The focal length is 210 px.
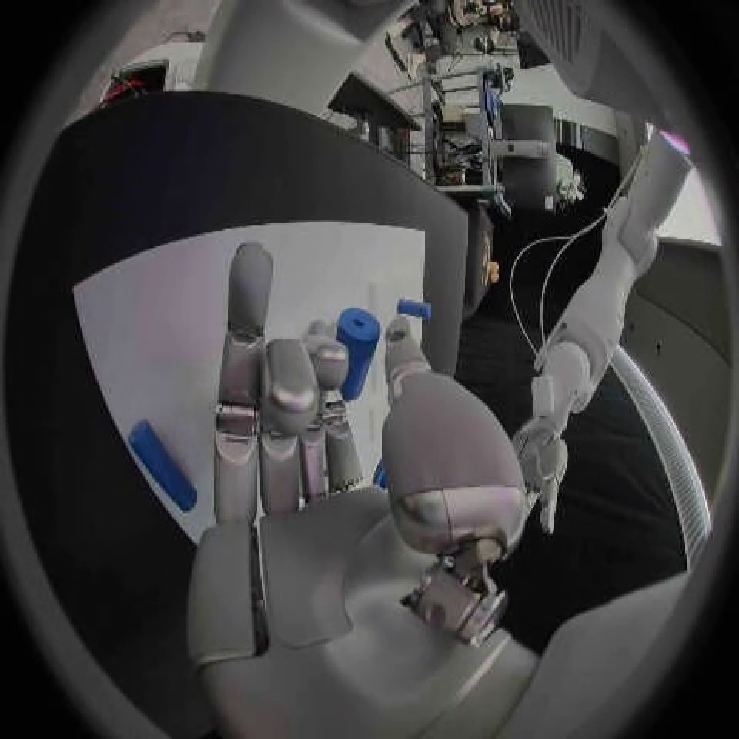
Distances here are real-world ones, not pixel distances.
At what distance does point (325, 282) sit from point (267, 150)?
0.095 meters

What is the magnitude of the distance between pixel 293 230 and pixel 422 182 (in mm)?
264

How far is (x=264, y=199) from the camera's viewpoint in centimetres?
11.1

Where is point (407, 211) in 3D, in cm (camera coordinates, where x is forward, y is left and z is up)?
(25.5, -6.1, 17.7)

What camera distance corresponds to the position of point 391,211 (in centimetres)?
22.6

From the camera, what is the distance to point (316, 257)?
15.3cm

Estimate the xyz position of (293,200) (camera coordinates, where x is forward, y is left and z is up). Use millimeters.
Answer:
(128, 52, 99)

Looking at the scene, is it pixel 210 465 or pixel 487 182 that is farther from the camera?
pixel 487 182

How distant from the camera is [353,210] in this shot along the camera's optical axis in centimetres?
17.7

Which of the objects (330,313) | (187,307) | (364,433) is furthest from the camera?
(364,433)

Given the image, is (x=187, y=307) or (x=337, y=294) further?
(x=337, y=294)

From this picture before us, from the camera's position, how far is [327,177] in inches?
5.72

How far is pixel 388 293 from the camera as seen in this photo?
0.805 feet

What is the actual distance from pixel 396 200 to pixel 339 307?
0.149 metres

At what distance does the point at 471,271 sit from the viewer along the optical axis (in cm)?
125.5

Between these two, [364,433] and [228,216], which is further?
[364,433]

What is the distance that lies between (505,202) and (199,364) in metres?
1.471

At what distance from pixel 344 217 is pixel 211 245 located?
0.120 m

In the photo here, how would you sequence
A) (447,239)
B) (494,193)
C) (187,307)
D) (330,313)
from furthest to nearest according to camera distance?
(494,193)
(447,239)
(330,313)
(187,307)

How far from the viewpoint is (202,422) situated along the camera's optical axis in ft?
0.346

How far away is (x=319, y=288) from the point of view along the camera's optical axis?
0.531 feet

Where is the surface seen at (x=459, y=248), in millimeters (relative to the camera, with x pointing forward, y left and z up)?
(519, -275, 276)

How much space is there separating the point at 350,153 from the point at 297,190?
0.073 metres
